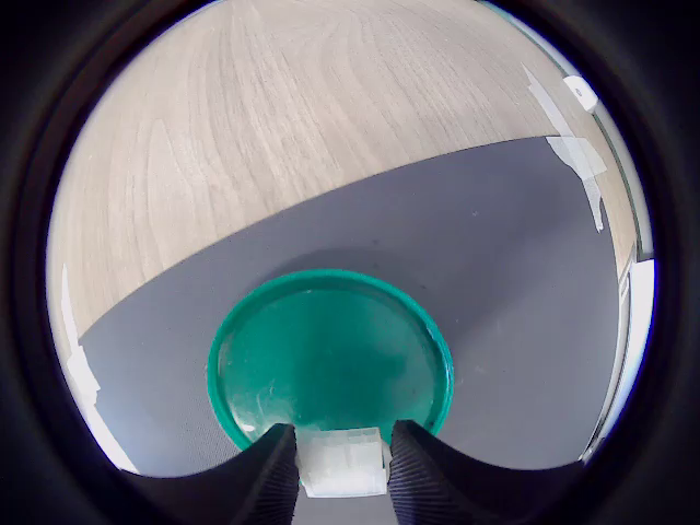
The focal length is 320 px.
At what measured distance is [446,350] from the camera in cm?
9.9

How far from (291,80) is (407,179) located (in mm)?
67

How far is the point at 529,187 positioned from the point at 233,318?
132 millimetres

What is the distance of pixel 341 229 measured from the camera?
4.03 inches

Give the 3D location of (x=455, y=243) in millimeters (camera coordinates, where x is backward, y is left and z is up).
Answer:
(-106, -37, 10)

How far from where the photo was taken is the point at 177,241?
3.78 inches

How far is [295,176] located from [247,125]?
0.032 meters

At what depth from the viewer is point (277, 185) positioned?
101mm

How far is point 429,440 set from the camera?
6.4cm

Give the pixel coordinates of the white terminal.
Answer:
(342,458)

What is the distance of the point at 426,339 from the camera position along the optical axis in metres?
0.100

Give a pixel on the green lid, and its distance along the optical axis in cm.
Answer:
(328, 350), 9.8 cm

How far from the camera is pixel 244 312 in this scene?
0.094 m

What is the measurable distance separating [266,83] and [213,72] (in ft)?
0.124

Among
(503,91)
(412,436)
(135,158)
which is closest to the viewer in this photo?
(412,436)

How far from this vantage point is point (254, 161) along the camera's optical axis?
0.328 feet

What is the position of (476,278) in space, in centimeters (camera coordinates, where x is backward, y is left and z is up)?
(-10.7, -4.5, -0.3)

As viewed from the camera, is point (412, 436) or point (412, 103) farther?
point (412, 103)

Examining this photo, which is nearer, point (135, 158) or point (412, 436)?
point (412, 436)
